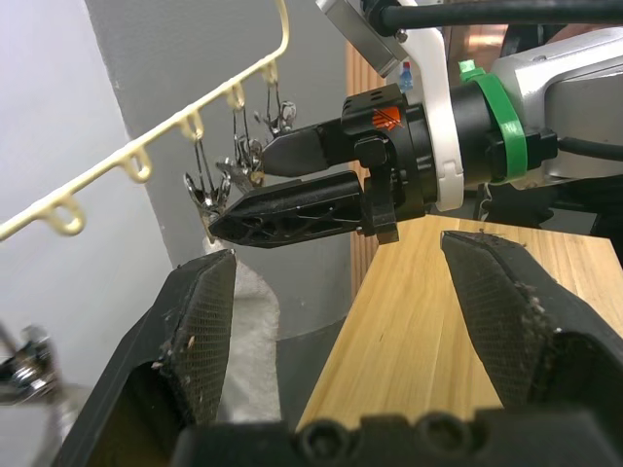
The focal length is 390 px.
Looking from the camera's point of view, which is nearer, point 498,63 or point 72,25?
point 498,63

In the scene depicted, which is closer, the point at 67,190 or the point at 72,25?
the point at 67,190

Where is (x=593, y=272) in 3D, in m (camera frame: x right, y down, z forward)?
(0.336, 0.053, 0.463)

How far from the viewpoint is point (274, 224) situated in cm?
16.7

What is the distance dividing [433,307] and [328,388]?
0.155 meters

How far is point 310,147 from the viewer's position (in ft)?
0.599

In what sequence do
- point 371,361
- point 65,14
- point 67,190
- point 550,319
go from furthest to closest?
point 65,14
point 371,361
point 67,190
point 550,319

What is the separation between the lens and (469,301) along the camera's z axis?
0.095 metres

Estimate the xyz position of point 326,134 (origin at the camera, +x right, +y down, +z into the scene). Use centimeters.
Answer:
(0.5, -4.3, 17.6)

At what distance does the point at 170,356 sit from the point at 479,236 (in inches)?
2.91

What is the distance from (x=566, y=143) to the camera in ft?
0.499

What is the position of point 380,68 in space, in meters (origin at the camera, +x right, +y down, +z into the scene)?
(0.027, -0.069, 0.165)

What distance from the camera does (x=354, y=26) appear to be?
0.496ft

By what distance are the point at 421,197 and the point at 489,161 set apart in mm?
30

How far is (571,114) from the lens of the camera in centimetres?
15.1

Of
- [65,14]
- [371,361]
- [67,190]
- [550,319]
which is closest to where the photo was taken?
[550,319]

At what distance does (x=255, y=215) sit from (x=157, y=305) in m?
0.092

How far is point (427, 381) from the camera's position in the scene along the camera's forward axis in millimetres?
352

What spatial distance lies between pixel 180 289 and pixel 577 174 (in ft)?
0.536

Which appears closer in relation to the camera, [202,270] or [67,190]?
[202,270]

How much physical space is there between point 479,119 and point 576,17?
43 millimetres

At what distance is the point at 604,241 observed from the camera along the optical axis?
0.507m

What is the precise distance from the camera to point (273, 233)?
0.558 ft
